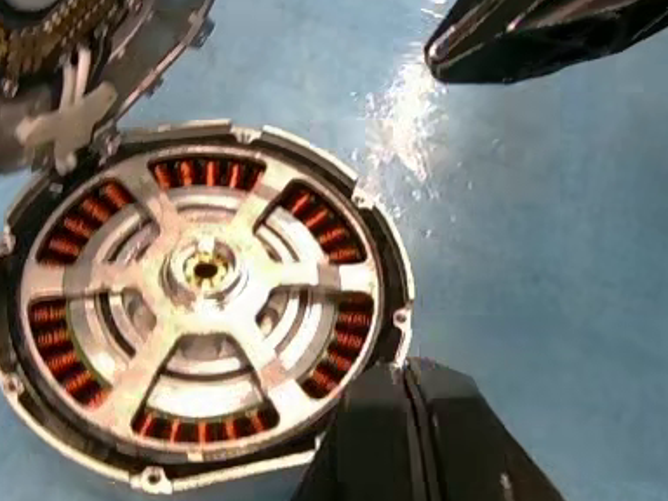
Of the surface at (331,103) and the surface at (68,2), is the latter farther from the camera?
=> No.
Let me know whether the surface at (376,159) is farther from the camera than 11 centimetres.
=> Yes.
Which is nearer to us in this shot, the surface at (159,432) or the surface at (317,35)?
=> The surface at (159,432).
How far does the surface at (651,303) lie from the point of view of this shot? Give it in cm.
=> Approx. 20.5 centimetres.
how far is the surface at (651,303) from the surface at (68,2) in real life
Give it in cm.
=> Approx. 17.5 centimetres.
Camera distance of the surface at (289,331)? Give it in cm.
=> Approx. 15.0 centimetres.
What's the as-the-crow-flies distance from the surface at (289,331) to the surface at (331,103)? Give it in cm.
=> Approx. 10.0 centimetres.
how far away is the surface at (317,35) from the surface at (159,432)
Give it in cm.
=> Approx. 15.8 centimetres.
